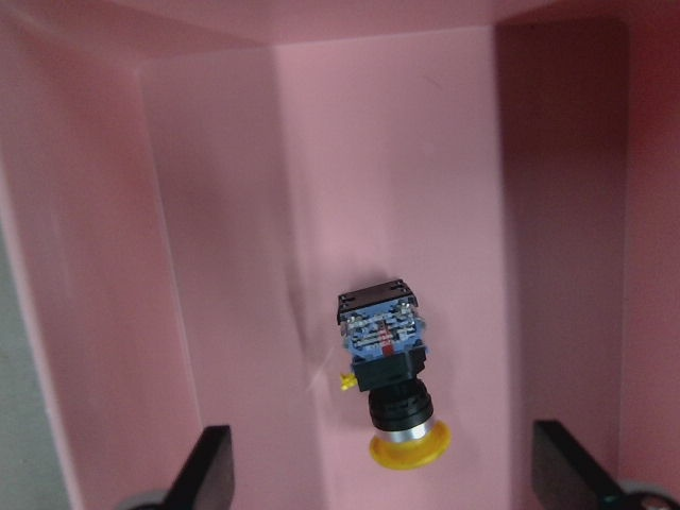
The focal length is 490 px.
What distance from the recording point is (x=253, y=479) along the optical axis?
25.0 cm

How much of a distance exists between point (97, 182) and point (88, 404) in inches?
3.06

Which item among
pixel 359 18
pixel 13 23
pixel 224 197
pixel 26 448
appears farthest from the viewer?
pixel 26 448

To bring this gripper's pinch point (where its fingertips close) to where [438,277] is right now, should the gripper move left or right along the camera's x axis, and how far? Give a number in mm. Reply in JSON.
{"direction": "right", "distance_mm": 34}

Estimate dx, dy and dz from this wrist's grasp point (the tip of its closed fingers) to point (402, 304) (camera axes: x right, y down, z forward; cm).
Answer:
(1.3, -3.8, 4.8)

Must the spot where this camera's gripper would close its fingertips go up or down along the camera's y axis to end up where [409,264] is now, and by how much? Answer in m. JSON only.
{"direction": "up", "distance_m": 0.054}

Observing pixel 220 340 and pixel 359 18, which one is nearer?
pixel 359 18

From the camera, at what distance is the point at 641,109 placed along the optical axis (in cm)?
21.6

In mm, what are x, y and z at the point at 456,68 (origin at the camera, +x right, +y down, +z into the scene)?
(50, -81, 213)

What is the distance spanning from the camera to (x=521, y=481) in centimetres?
26.1

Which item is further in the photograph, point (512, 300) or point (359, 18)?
point (512, 300)

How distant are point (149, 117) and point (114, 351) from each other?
98mm

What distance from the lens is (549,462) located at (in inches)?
5.24

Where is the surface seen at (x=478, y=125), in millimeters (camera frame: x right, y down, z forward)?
(61, -58, 219)

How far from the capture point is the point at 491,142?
0.22 m

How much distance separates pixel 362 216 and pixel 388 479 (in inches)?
5.44

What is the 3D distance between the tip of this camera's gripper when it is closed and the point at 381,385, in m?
0.05

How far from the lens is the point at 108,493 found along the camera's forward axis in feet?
0.56

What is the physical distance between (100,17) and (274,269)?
0.12 meters

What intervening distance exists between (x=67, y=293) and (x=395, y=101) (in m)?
0.15

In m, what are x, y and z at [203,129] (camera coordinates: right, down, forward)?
(-0.059, -0.055, 0.211)

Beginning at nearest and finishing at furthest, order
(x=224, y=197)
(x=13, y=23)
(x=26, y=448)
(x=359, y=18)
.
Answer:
(x=13, y=23) < (x=359, y=18) < (x=224, y=197) < (x=26, y=448)

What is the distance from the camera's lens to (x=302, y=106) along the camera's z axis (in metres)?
0.21

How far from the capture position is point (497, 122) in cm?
22.0

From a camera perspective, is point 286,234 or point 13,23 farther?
point 286,234

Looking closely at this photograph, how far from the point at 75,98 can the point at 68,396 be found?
10.0 centimetres

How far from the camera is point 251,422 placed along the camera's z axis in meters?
0.24
